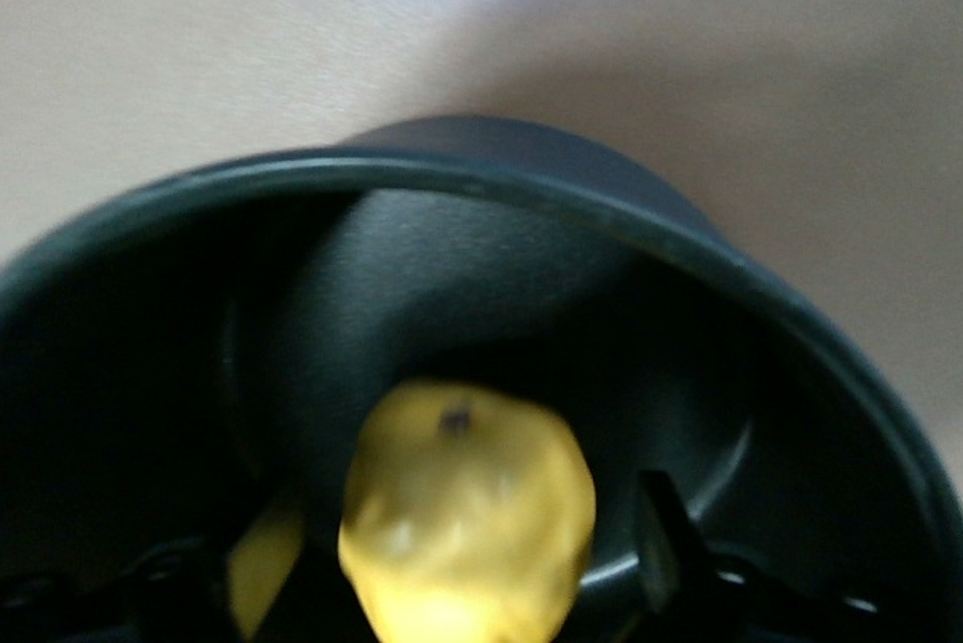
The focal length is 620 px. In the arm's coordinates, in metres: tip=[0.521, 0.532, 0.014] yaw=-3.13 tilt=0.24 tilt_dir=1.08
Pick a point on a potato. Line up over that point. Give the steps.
Potato: pixel (472, 508)
Where the gripper would land: (473, 487)
Error right in the picture: about 0.004 m
Error up in the picture: about 0.017 m, ignoring height (the point only appears below the landing spot because of the viewpoint)
Picture right, in the arm's axes = (cos(yaw), sin(yaw)) = (cos(-3.13), sin(-3.13)) = (-1.000, -0.012)
Picture up, in the arm's axes = (-sin(yaw), cos(yaw)) = (0.012, -1.000)
Move = error right * picture right + error up * picture up = 0.004 * (-1.000, -0.012) + 0.017 * (0.012, -1.000) = (-0.004, -0.017) m
New position = tip + move = (0.521, 0.532) + (-0.004, -0.017) = (0.517, 0.515) m
Length of the move = sqrt((-0.004)^2 + (-0.017)^2) = 0.017 m
Already lined up (within 0.02 m)? 0.017 < 0.02, so yes
